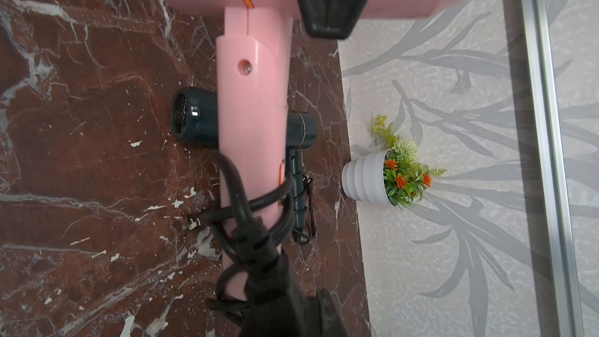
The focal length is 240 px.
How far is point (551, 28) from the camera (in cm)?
43.9
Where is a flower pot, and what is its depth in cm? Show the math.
Location: (363, 176)
Edge pixels: (365, 155), (367, 201)
Size in pixels = √((367 - 365)² + (201 - 155)²) = 46 px
True size ≈ 10.4 cm
Depth = focal length · true size / size in pixels = 240 · 10.4 / 46 = 54.3 cm
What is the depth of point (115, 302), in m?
0.254
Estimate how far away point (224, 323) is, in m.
0.345
